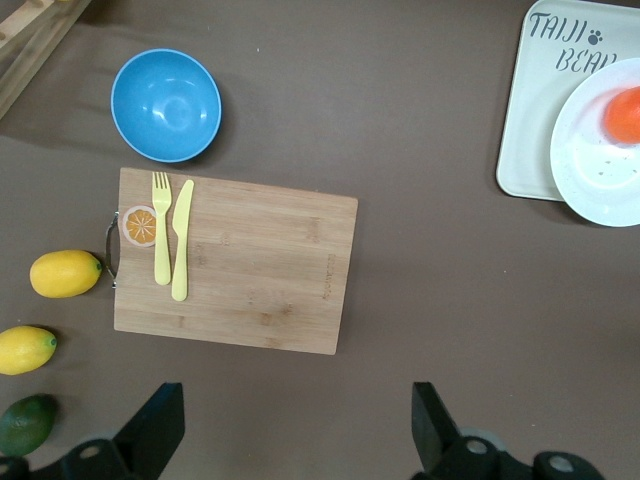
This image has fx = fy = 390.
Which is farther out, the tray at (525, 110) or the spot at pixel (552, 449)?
The spot at pixel (552, 449).

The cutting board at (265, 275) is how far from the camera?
Around 55.7 cm.

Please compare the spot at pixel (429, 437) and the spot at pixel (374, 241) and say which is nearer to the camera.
The spot at pixel (429, 437).

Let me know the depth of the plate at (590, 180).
Around 56.1 cm.

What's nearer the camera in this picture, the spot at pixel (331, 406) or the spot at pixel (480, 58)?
The spot at pixel (480, 58).

